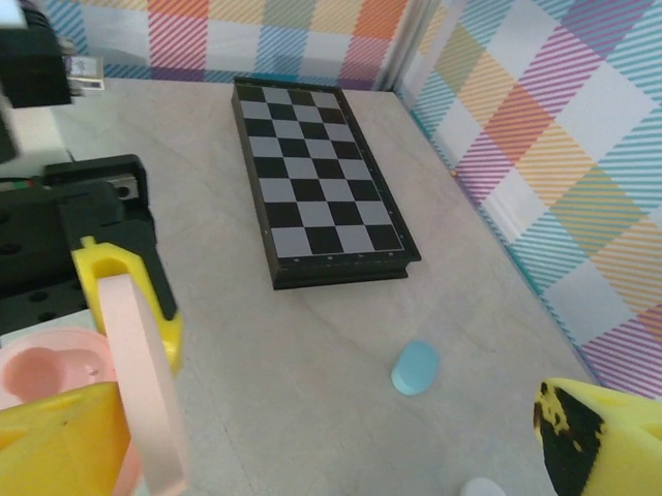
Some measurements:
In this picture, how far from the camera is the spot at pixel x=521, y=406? It's 46.2 centimetres away.
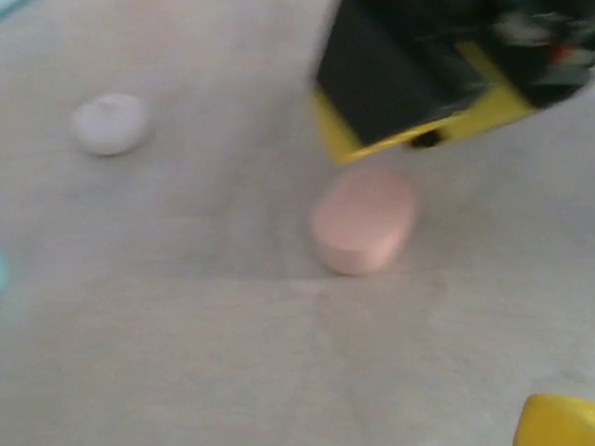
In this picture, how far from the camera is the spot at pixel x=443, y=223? It's 29.6 centimetres away.
